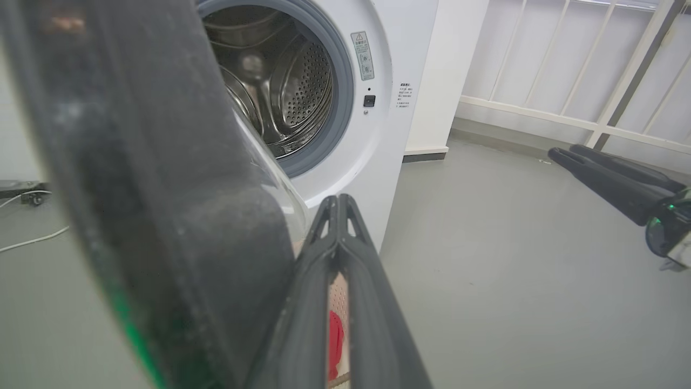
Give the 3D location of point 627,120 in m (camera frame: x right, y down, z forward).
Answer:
(1.590, -0.370, 1.398)

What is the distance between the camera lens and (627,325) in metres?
0.677

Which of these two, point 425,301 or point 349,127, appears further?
point 425,301

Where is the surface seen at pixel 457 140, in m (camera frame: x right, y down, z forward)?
(0.728, -0.298, 1.691)

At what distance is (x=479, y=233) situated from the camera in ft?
3.145

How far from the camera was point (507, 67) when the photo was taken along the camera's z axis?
1671mm

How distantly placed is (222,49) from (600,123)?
1.970m

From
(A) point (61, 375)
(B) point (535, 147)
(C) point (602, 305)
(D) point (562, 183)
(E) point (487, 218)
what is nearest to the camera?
(A) point (61, 375)

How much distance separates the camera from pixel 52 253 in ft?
2.380

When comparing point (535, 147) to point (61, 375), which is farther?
point (535, 147)

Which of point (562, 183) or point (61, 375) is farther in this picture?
point (562, 183)

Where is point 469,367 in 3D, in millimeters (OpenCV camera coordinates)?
(280, 401, 573)

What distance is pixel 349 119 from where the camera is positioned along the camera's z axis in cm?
53.0

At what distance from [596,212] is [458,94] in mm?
807

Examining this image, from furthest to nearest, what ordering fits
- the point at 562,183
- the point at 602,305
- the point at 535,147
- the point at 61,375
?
the point at 535,147
the point at 562,183
the point at 602,305
the point at 61,375

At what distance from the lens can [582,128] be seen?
5.104ft

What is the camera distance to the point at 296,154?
56.6cm

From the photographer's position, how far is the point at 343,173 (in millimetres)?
588

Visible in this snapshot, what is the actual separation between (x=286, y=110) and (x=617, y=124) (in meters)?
1.843

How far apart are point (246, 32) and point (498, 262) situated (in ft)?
3.315

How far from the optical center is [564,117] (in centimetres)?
157.7

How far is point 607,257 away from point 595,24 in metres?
1.251

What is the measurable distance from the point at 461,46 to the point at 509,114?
90.6cm
